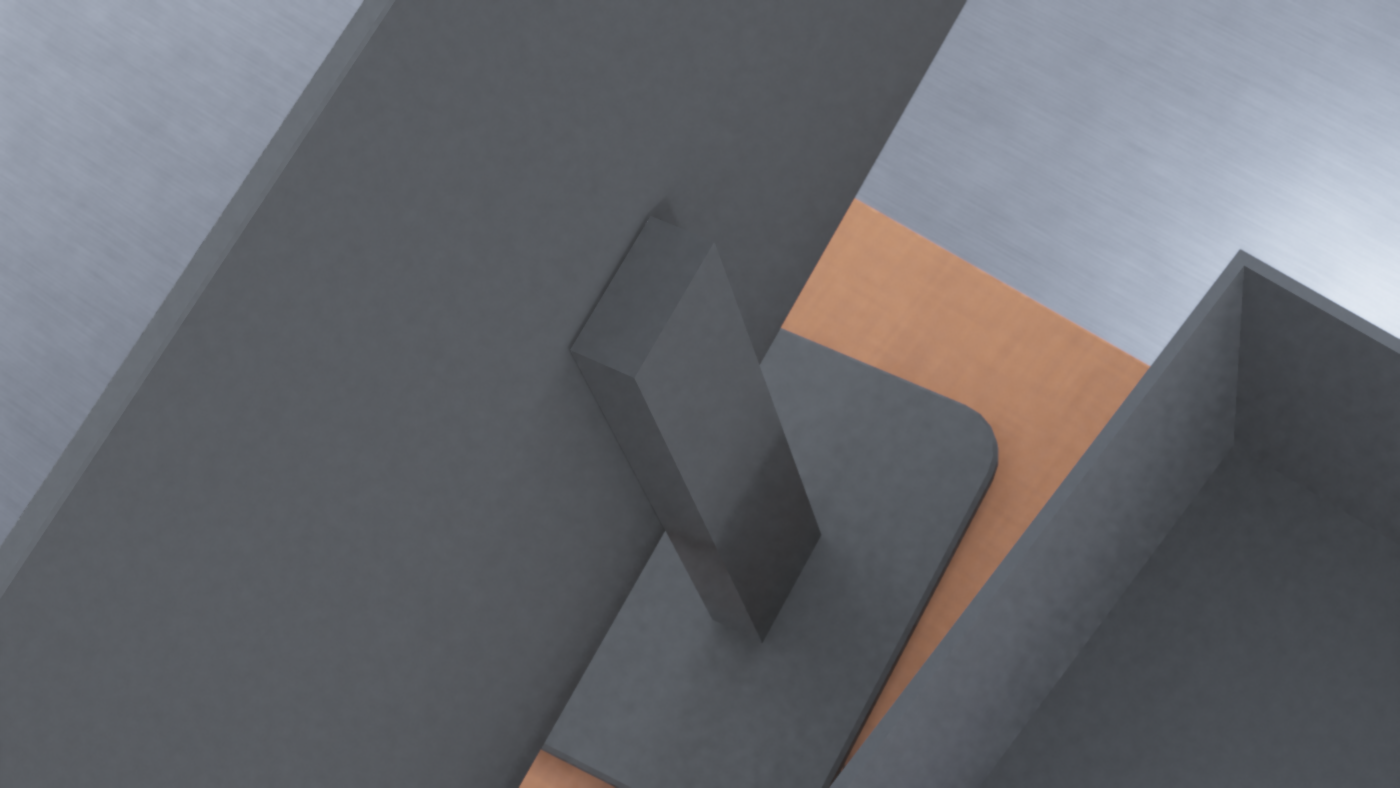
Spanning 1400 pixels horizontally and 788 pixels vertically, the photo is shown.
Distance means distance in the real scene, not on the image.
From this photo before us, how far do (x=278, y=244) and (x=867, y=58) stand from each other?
38.2 centimetres

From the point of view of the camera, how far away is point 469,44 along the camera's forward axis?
2.111 ft

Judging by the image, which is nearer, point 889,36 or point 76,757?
point 76,757

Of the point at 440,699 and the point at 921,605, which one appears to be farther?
the point at 921,605

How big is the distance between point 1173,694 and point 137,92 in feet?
4.579

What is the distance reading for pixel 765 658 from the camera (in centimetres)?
100.5

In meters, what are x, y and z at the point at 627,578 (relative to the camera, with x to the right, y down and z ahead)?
(-0.028, 0.072, 0.910)

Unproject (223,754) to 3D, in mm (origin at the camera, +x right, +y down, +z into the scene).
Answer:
(-137, 104, 675)

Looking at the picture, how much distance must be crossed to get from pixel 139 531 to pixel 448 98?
147mm

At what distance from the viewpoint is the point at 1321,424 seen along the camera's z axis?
0.936 metres

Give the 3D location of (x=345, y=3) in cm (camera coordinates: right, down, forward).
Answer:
(-31.9, -35.1, 211.3)

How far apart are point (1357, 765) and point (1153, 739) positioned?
0.267 ft

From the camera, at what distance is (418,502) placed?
724 millimetres

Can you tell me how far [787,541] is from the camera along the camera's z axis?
0.984m

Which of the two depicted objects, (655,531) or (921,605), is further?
(921,605)

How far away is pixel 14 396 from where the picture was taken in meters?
2.001

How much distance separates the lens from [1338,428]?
929 mm

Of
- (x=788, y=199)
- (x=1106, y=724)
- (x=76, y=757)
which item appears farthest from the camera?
(x=1106, y=724)

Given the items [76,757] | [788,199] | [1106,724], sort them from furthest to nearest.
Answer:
[1106,724] → [788,199] → [76,757]

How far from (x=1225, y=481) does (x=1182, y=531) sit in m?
0.029

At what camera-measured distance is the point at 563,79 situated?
70.1cm

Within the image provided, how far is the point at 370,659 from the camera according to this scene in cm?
73.7

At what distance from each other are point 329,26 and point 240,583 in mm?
1523
